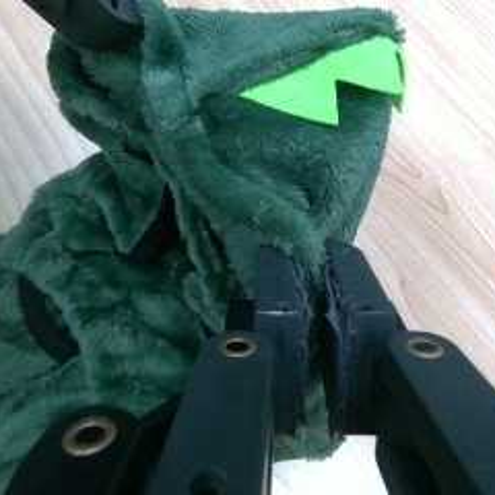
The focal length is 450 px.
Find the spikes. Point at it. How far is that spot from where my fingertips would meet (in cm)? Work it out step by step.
Where the fingertips would meet: at (302, 273), depth ~ 11.2 cm
Spikes: at (331, 83), depth ~ 9.2 cm
Ahead = object depth - fingertip depth = 9.2 - 11.2 = -2.0 cm
Right of the fingertips ~ 0.4 cm
Down from the fingertips ~ -4.0 cm
Distance = sqrt(ahead**2 + right**2 + down**2) = sqrt((-2.0)**2 + 0.4**2 + (-4.0)**2) = 4.5 cm
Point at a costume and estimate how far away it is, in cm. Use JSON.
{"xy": [58, 310], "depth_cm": 17.2}
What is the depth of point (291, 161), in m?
0.092
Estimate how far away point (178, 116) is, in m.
0.093
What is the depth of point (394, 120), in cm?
27.0
